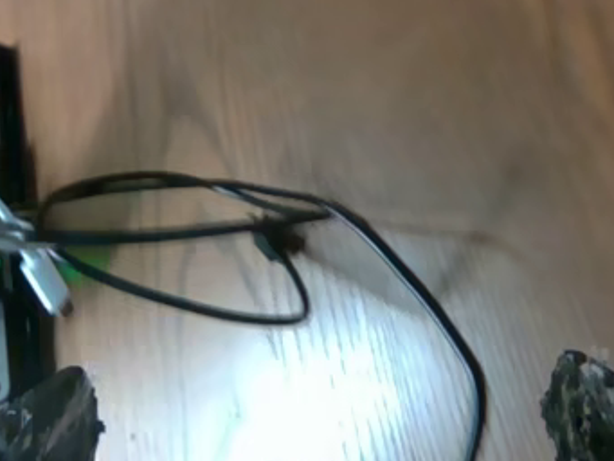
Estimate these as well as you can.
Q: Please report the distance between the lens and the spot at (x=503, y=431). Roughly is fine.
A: About 10 in
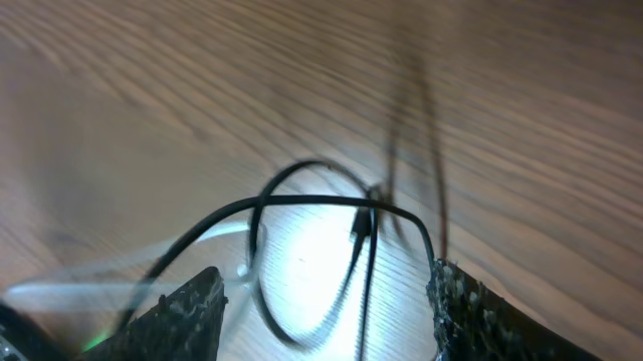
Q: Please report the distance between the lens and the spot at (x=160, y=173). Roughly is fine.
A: About 12 in
